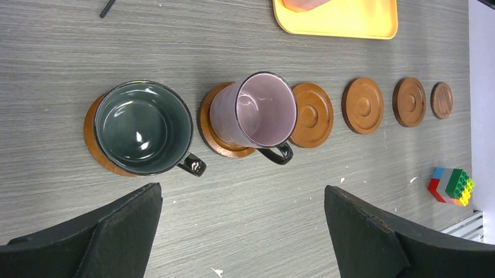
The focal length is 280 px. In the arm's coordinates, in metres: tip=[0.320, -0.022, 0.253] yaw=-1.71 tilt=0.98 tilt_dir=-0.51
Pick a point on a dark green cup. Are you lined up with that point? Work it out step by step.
Dark green cup: at (143, 126)
Going straight down, the gripper lands at: (156, 171)
Gap right in the image ≈ -0.018 m
Gap up in the image ≈ 0.056 m
Image right, in the arm's axes = (cos(yaw), sin(yaw)) = (cos(-1.71), sin(-1.71)) = (-0.139, -0.990)
Image up, in the arm's axes = (-sin(yaw), cos(yaw)) = (0.990, -0.139)
Move = gap right × image right + gap up × image up = -0.018 × (-0.139, -0.990) + 0.056 × (0.990, -0.139) = (0.058, 0.010) m
Goal = tip + move = (0.320, -0.022) + (0.058, 0.010) = (0.378, -0.012) m
Distance to move = √(0.058² + 0.010²) = 0.059 m
Lined up (within 0.02 m)? 0.059 ≥ 0.02, so no
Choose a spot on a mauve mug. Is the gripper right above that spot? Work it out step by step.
Mauve mug: at (253, 112)
Going straight down, the gripper lands at: (156, 171)
Gap right in the image ≈ 0.133 m
Gap up in the image ≈ 0.085 m
Image right, in the arm's axes = (cos(yaw), sin(yaw)) = (cos(-1.71), sin(-1.71)) = (-0.139, -0.990)
Image up, in the arm's axes = (-sin(yaw), cos(yaw)) = (0.990, -0.139)
Move = gap right × image right + gap up × image up = 0.133 × (-0.139, -0.990) + 0.085 × (0.990, -0.139) = (0.066, -0.143) m
Goal = tip + move = (0.320, -0.022) + (0.066, -0.143) = (0.386, -0.165) m
Distance to move = √(0.066² + (-0.143)²) = 0.157 m
Lined up (within 0.02 m)? 0.157 ≥ 0.02, so no
